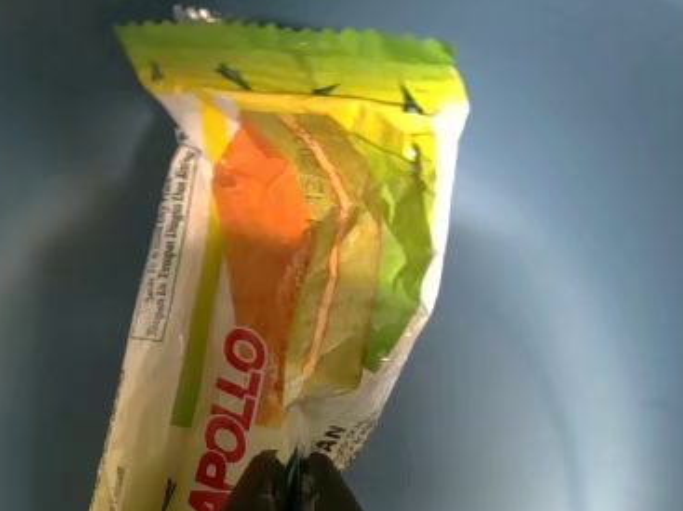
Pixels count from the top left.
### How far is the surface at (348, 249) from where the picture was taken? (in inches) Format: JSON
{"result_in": 4.0}

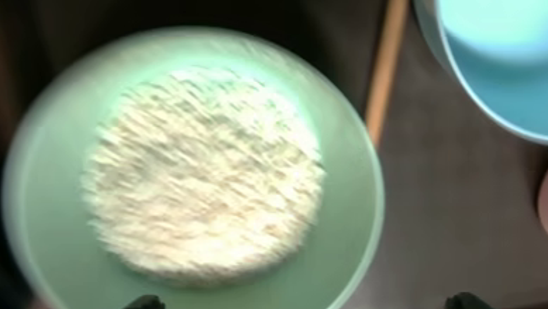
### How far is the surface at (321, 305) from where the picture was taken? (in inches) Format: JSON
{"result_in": 6.7}

